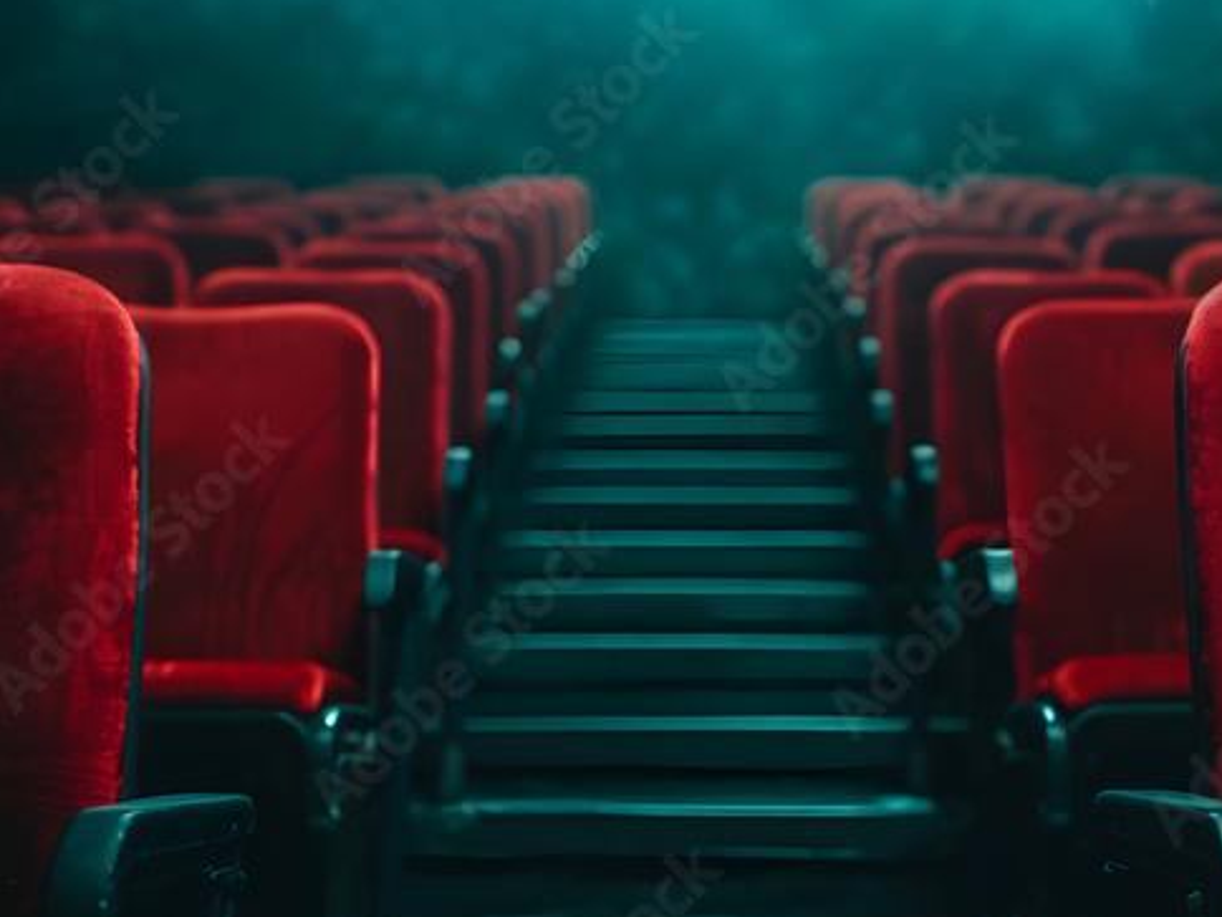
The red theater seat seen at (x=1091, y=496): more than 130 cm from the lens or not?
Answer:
yes
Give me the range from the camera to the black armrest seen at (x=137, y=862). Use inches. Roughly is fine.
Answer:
around 72 in
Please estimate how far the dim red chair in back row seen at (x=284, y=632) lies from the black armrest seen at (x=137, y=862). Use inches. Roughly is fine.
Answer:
around 45 in
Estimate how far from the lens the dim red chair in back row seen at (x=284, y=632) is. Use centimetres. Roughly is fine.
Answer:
around 296 cm
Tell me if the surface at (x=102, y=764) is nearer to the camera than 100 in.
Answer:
yes
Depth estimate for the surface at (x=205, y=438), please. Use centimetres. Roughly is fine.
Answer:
around 302 cm
